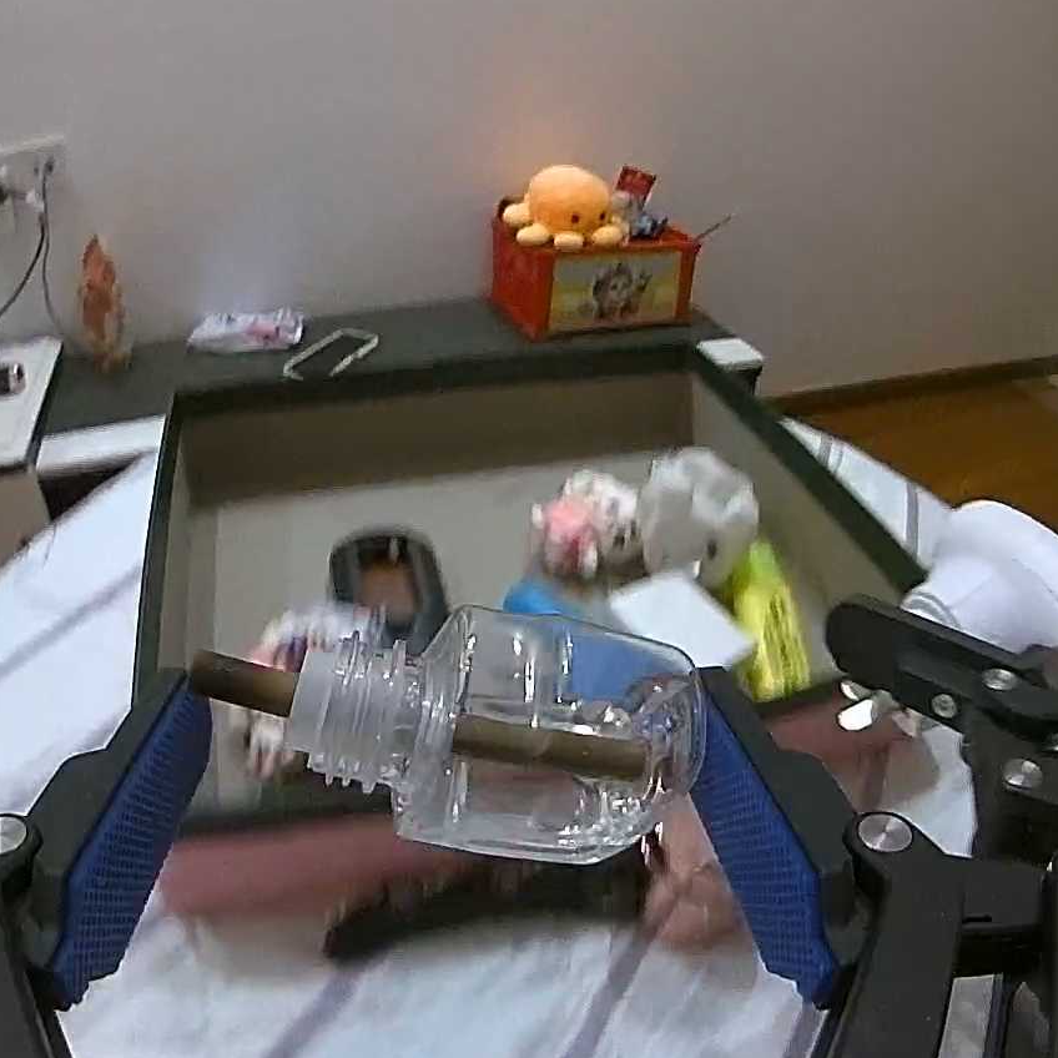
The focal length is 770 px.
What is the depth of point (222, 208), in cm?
120.5
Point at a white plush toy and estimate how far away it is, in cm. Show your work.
Position in the image: (699, 507)
Endpoints: (681, 568), (716, 456)
Apparent size = √((716 - 681)² + (568 - 456)²) = 117 px
True size ≈ 4.8 cm
Distance = focal length × true size / apparent size = 770 × 4.8 / 117 = 31.6 cm
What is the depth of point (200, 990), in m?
0.179
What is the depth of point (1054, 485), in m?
1.618
